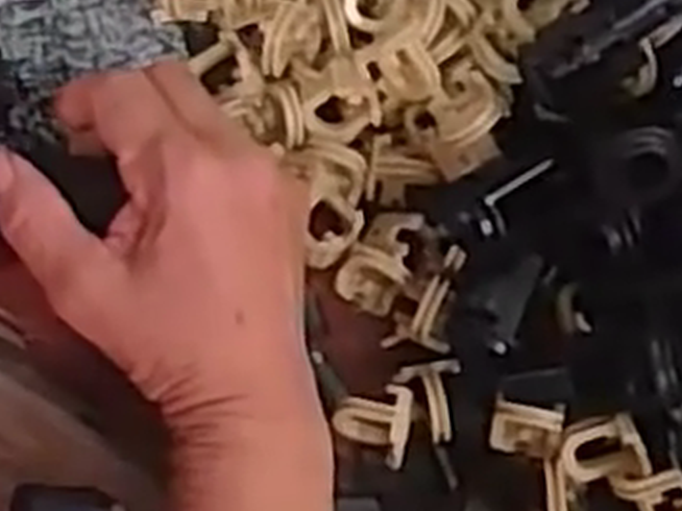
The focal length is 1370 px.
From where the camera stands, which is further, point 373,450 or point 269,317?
point 373,450

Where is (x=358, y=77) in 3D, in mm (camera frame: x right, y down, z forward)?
(6, -58, 449)

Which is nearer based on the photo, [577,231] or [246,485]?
[246,485]

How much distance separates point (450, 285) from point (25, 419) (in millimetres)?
142

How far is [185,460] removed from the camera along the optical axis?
0.39m

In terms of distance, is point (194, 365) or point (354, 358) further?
point (354, 358)

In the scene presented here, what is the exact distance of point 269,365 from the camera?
0.39m

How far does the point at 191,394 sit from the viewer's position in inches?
15.22

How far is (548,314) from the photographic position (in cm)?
44.6

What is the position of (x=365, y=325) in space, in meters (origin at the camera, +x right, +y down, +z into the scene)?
(0.008, 0.023, 0.465)

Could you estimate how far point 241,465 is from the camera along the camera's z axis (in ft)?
1.25

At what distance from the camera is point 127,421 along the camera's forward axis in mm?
436

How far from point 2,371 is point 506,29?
19.7 cm

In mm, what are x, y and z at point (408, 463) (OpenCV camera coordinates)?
(21, 67, 450)

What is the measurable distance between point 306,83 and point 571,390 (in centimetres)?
12.8

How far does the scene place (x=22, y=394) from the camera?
1.410ft

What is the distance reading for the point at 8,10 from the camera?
46.7 centimetres

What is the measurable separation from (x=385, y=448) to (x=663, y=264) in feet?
0.35

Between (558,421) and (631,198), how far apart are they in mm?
71

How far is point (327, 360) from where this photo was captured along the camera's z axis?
46.1 cm

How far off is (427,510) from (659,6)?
6.78 inches
